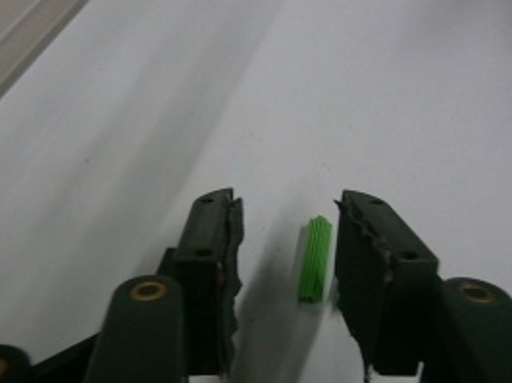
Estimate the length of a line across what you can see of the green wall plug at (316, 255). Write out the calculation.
True size ≈ 2.7 cm
Edges: (308, 303), (323, 215)
Apparent size = √((323 - 308)² + (303 - 215)²) = 89 px
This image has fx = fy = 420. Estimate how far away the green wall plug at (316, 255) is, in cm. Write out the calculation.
Distance from the camera = focal length × true size / apparent size = 420 × 2.7 / 89 = 12.7 cm
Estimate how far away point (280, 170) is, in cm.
13.4
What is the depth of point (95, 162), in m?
0.126
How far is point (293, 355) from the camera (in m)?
0.110
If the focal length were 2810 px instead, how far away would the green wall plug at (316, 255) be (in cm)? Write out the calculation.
Distance from the camera = focal length × true size / apparent size = 2810 × 2.7 / 89 = 85.2 cm
